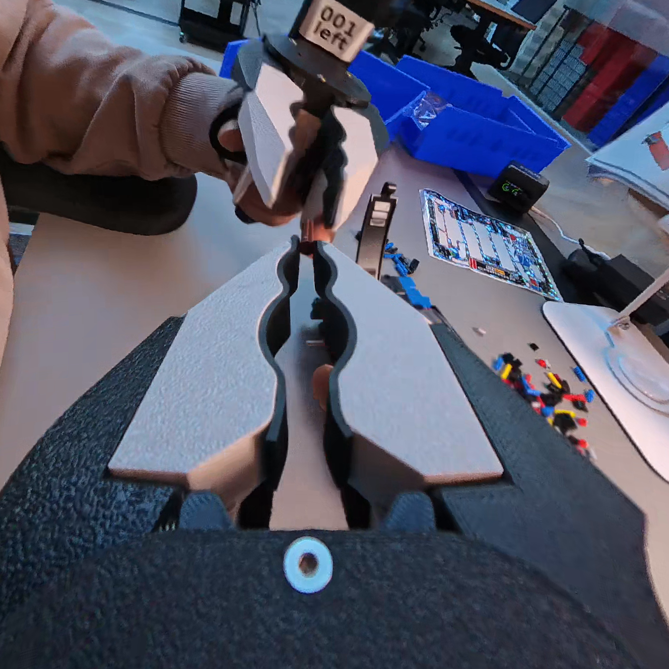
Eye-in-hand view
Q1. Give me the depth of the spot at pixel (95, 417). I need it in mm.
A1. 72mm

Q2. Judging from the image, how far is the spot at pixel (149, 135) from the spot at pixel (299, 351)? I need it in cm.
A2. 21.0cm

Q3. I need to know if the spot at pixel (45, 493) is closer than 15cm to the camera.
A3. yes

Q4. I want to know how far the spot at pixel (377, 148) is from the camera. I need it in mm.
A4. 206mm

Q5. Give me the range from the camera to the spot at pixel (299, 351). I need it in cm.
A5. 34.5cm

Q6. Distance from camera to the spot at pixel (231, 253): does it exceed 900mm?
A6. no

